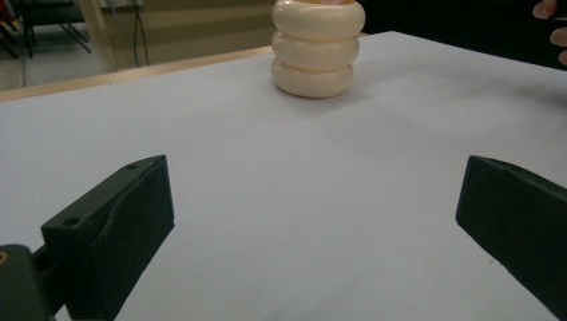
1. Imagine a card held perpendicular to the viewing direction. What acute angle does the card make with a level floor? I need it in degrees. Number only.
54
